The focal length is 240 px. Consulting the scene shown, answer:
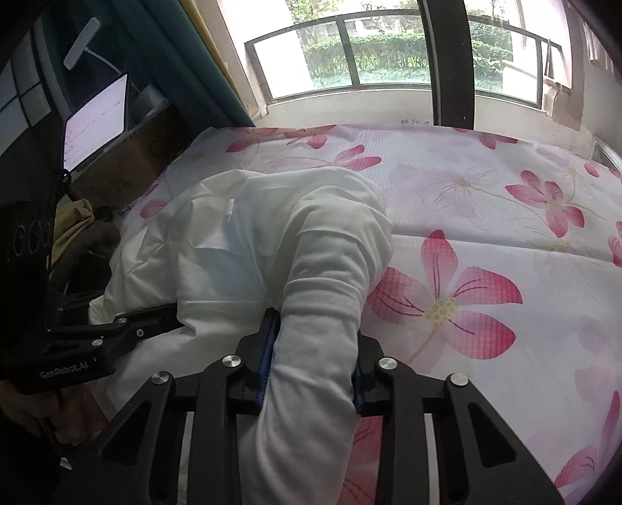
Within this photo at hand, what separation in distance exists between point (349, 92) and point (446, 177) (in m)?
1.603

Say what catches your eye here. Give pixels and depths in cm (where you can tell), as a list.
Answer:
- lit laptop (97, 124)
- sleeve-like roll (331, 264): 9.0 cm
- window (389, 51)

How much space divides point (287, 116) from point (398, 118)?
0.844 m

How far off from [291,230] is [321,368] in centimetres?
5.9

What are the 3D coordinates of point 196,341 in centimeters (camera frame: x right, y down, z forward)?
(-5.8, 4.3, 11.0)

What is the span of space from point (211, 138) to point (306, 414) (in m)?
0.462

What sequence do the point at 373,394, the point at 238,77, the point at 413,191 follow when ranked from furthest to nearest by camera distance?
the point at 238,77
the point at 413,191
the point at 373,394

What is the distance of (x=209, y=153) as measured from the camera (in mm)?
377

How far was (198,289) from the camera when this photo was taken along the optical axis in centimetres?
11.9

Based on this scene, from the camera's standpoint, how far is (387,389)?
0.065 meters

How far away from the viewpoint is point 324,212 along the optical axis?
10.1 centimetres

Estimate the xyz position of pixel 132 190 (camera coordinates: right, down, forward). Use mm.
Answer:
(-351, -137, 371)

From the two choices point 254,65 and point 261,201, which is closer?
point 261,201

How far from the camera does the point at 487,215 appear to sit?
156 millimetres

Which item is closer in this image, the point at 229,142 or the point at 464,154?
the point at 464,154

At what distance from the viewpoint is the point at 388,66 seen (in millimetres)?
1212

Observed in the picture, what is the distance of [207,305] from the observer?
0.117 metres

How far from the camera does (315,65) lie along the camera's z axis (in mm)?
1347
